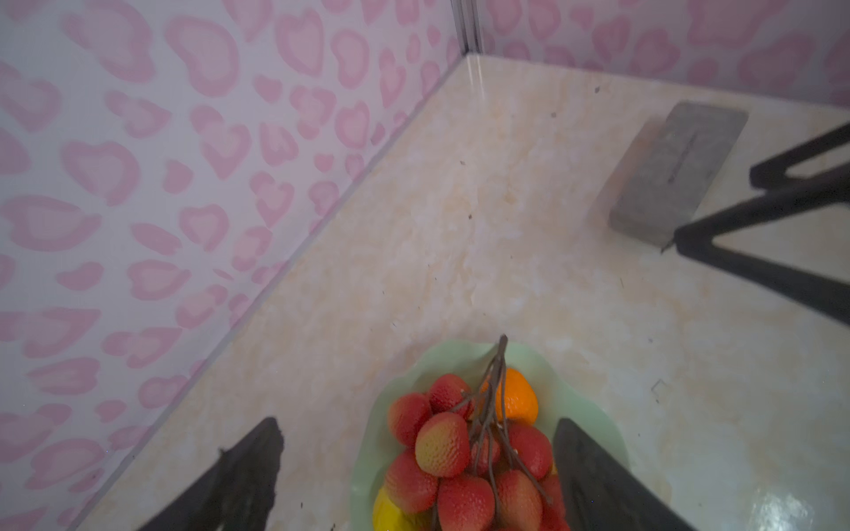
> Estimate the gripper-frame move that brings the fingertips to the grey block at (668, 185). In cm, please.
right by 26.6, up by 1.9, forward by 24.5
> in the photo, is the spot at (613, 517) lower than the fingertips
yes
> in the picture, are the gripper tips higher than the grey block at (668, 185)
no
